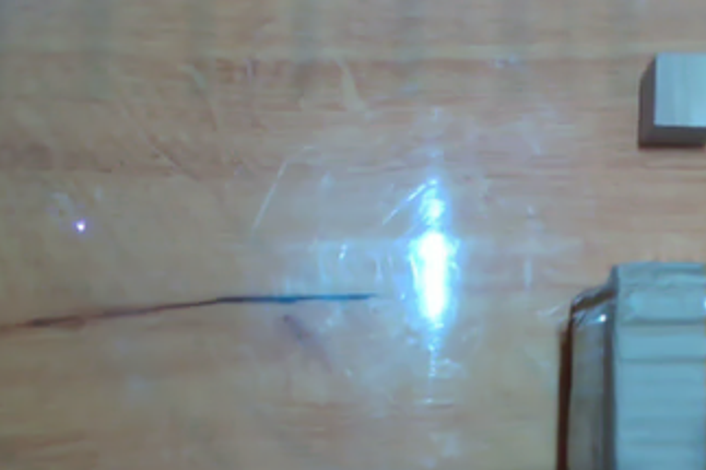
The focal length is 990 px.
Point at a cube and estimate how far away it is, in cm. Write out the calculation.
Position in the image: (685, 75)
Edge pixels: (684, 53), (684, 145)
Size in the image = 145 − 53 = 92 px
True size ≈ 3.7 cm
Distance = focal length × true size ÷ size in the image = 990 × 3.7 ÷ 92 = 39.8 cm
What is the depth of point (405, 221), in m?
0.426
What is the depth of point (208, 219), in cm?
42.7
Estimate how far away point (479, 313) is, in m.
0.425
